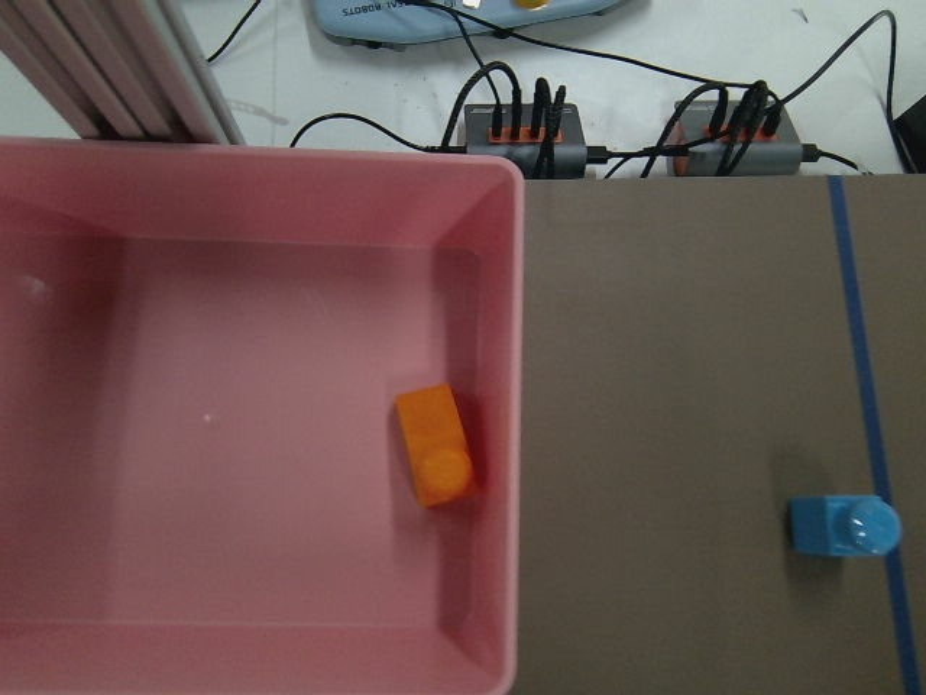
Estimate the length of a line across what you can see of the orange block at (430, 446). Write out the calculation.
True span ≈ 3.0 cm
Edges: (409, 452), (465, 438)
Span in the image = √((465 - 409)² + (452 - 438)²) = 58 px
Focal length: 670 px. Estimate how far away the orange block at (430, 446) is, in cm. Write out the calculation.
Depth = focal length × true span / span in the image = 670 × 3.0 / 58 = 34.7 cm
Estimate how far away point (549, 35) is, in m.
0.583
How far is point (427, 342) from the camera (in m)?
0.401
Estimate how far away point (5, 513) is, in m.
0.365
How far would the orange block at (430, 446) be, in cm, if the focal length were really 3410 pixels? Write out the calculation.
Depth = focal length × true span / span in the image = 3410 × 3.0 / 58 = 176.4 cm
